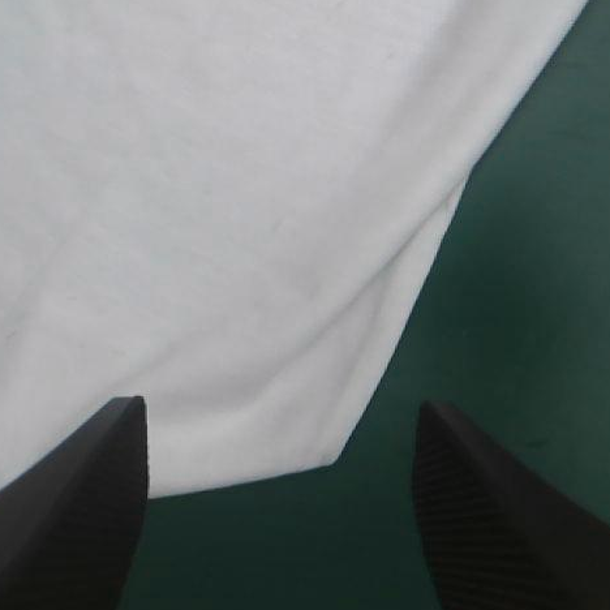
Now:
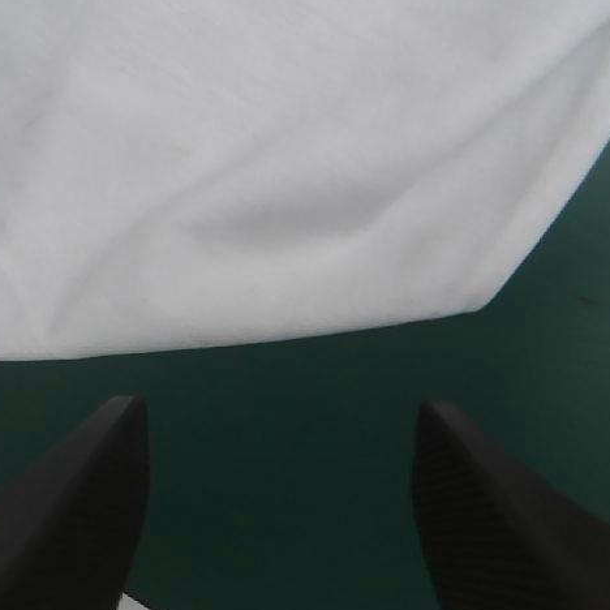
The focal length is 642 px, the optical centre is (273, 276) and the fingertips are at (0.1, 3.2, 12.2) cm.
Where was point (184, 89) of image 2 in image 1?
[118, 310]
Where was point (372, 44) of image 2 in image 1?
[238, 281]
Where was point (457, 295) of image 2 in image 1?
[313, 454]
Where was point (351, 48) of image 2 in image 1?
[226, 284]
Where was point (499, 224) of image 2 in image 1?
[334, 402]
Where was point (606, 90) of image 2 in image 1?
[387, 313]
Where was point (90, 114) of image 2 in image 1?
[54, 328]
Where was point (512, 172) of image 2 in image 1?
[337, 366]
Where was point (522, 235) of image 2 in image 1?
[350, 409]
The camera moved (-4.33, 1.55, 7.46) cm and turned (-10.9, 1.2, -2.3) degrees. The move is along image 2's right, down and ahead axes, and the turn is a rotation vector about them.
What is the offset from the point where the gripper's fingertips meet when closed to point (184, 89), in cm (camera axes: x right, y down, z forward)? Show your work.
In image 1: (118, 310)
Lens distortion: small
With the camera's turn undone = (118, 310) rotated by (10.9, -1.2, 2.3) degrees = (103, 181)
Disparity in y = 181 − 89 = 92 px
Pixels from centre = 181 − 276 = -95 px
Depth = (focal length × move down − pixels from centre × move ahead) ÷ disparity = (642 × 1.55 − (-95) × 7.46) ÷ 92 = (995.1 − (-708.7)) ÷ 92 = 1703.8 ÷ 92 = 18.5 cm
Right of the camera = (x − centre x) × depth ÷ focal length = (184 − 273) × 18.5 ÷ 642 = -2.6 cm
Down from the camera = (y − centre y) × depth ÷ focal length = (89 − 276) × 18.5 ÷ 642 = -5.4 cm
Offset = (right, down, depth) − fingertips = (-2.6, -5.4, 18.5) − (0.1, 3.2, 12.2) = (-2.7, -8.6, 6.3) cm
Between the fingers? no
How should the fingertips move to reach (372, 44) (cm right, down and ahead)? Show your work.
In image 1: (238, 281)
Lens distortion: small
With the camera's turn undone = (238, 281) rotated by (10.9, -1.2, 2.3) degrees = (226, 156)
Disparity in x = 226 − 372 = -146 px
Pixels from centre = 226 − 273 = -47 px
Depth = (focal length × move right − pixels from centre × move ahead) ÷ disparity = (642 × (-4.33) − (-47) × 7.46) ÷ (-146) = (-2779.86 − (-350.62)) ÷ (-146) = -2429.24 ÷ (-146) = 16.6 cm
Right of the camera = (x − centre x) × depth ÷ focal length = (372 − 273) × 16.6 ÷ 642 = 2.6 cm
Down from the camera = (y − centre y) × depth ÷ focal length = (44 − 276) × 16.6 ÷ 642 = -6.0 cm
Offset = (right, down, depth) − fingertips = (2.6, -6.0, 16.6) − (0.1, 3.2, 12.2) = (2.5, -9.2, 4.4) cm
Between the fingers? no
